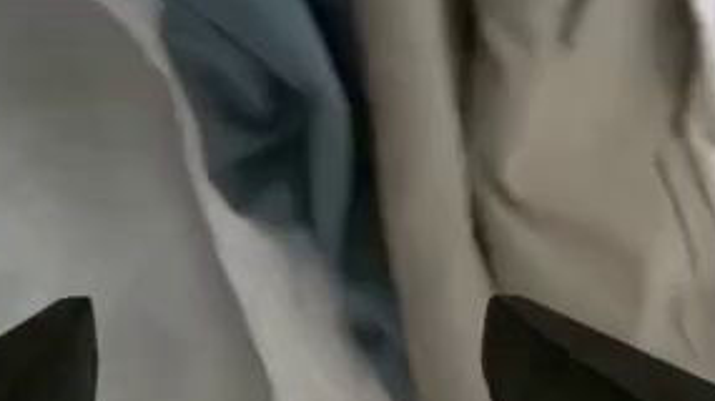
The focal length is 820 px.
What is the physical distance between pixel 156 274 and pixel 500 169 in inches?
3.29

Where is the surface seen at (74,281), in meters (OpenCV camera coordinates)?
(-0.064, 0.019, 0.176)

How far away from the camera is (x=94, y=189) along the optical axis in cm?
18.0

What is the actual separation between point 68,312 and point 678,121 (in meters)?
0.167

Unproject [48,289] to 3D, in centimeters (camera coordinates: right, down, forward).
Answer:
(-6.9, 2.0, 17.2)

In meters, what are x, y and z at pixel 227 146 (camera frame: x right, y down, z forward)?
(-0.028, -0.012, 0.173)

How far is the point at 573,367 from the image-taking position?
0.087m

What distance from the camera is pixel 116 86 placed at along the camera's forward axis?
0.601 feet

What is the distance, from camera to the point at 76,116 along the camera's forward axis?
176mm

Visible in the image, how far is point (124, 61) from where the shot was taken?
184mm

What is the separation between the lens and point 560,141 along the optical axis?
0.196m

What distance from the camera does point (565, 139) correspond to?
0.197 metres

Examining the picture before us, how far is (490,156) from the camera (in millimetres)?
190

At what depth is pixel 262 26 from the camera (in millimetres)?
153
